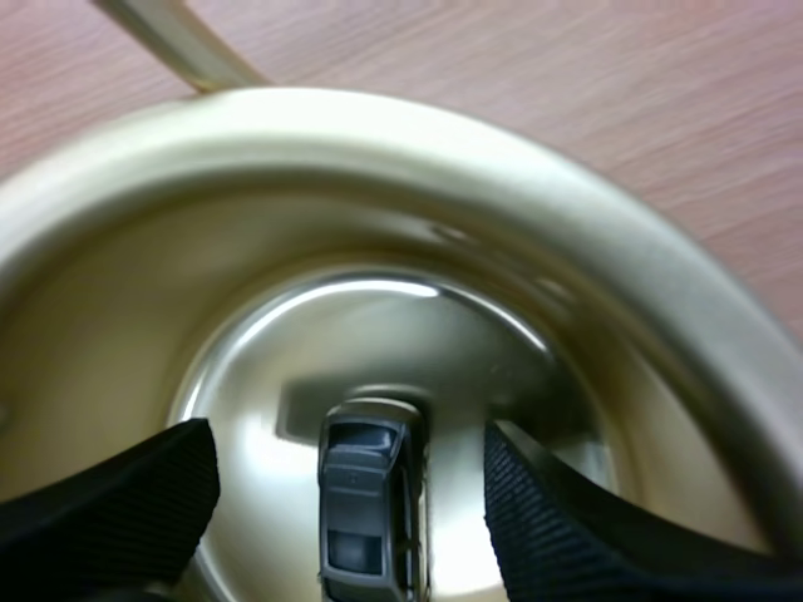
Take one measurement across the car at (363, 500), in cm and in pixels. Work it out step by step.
Physical size ≈ 2.5 cm
Edges: (319, 501), (420, 499)
Apparent size = √((420 − 319)² + (501 − 499)²) = 101 px
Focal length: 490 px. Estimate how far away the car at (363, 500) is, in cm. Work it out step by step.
Distance = focal length × physical size ÷ apparent size = 490 × 2.5 ÷ 101 = 12.1 cm
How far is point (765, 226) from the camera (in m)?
0.11
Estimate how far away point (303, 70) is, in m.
0.14
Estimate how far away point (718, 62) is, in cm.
11.3
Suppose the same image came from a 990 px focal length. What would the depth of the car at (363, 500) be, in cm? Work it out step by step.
Distance = focal length × physical size ÷ apparent size = 990 × 2.5 ÷ 101 = 24.5 cm
